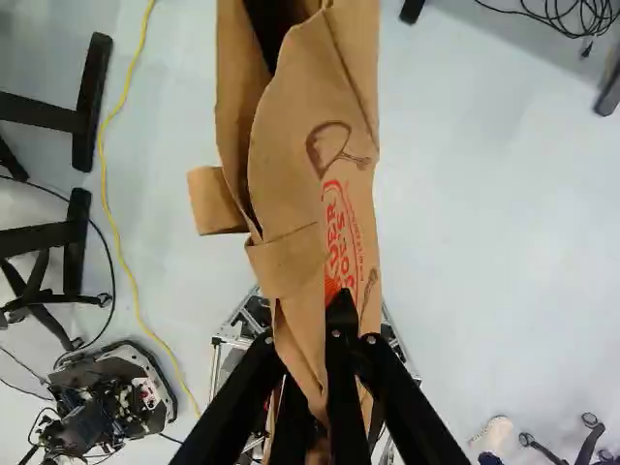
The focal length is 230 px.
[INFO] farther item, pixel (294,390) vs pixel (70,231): Pixel (70,231).
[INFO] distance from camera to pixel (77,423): 100.4 centimeters.
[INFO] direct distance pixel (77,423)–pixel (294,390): 161.4 centimeters.
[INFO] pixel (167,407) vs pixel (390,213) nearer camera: Pixel (390,213).
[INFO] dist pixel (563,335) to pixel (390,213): 109.7 centimeters.
